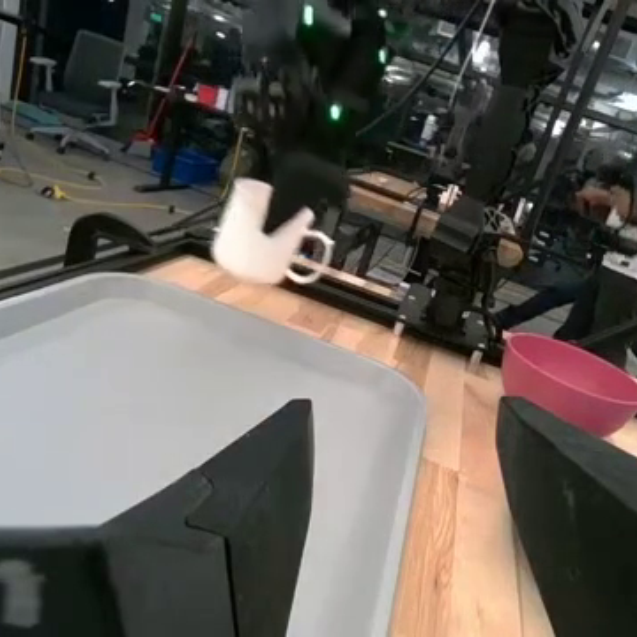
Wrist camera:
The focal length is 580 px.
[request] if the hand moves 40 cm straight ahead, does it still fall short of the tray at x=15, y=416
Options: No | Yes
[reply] No
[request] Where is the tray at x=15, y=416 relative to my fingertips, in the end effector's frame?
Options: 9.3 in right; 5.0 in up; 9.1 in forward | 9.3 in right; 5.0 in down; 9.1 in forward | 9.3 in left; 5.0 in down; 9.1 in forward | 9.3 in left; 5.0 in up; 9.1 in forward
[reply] 9.3 in left; 5.0 in down; 9.1 in forward
